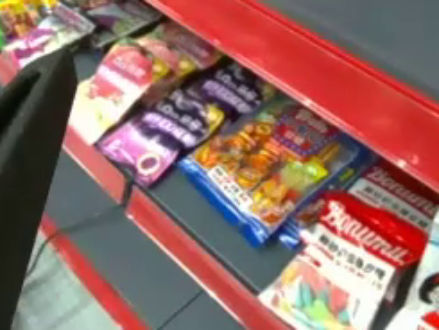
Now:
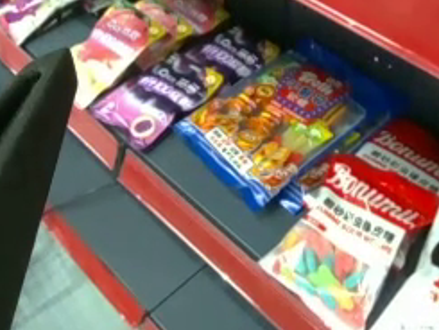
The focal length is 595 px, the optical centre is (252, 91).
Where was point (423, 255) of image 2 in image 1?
[412, 291]
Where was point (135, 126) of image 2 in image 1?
[141, 163]
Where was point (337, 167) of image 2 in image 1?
[332, 205]
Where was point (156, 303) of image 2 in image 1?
[161, 325]
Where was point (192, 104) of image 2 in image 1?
[195, 141]
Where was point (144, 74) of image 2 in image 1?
[148, 111]
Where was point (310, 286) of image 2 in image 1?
[306, 319]
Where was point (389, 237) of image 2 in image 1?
[380, 274]
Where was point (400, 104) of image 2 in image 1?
hidden
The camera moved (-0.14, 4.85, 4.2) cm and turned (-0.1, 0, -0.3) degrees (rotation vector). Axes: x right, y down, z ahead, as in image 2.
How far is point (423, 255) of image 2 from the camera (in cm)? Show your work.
In image 1: (412, 291)
Lens distortion: small
With the camera's turn undone = (412, 291) rotated by (0.1, 0, 0.3) degrees = (411, 291)
Parallax in y = 291 - 255 = 36 px
Pixels from centre = 291 - 91 = 200 px
Depth = (focal length * move down - pixels from centre * move ahead) / parallax = (595 * 4.85 - 200 * 4.2) / 36 = (2885.75 - 840) / 36 = 2045.75 / 36 = 56.8 cm
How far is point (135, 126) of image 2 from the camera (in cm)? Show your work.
In image 1: (141, 163)
Lens distortion: small
With the camera's turn undone = (141, 163) rotated by (0.1, 0, 0.3) degrees = (141, 161)
Parallax in y = 161 - 126 = 35 px
Pixels from centre = 161 - 91 = 70 px
Depth = (focal length * move down - pixels from centre * move ahead) / parallax = (595 * 4.85 - 70 * 4.2) / 35 = (2885.75 - 294) / 35 = 2591.75 / 35 = 74.0 cm
